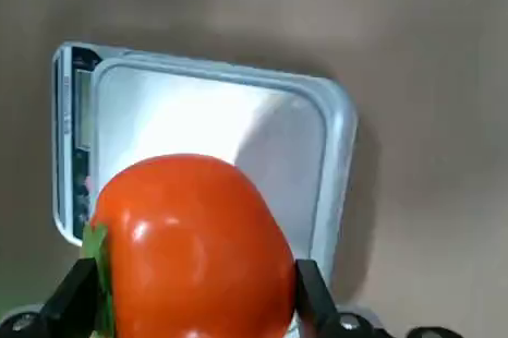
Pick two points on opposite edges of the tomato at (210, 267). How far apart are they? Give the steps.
Physical size ≈ 5.7 cm
Edges: (111, 269), (294, 267)
Size in the image = √((294 − 111)² + (269 − 267)²) = 183 px
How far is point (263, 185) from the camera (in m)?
0.209
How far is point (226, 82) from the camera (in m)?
0.202
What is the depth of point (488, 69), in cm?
18.5
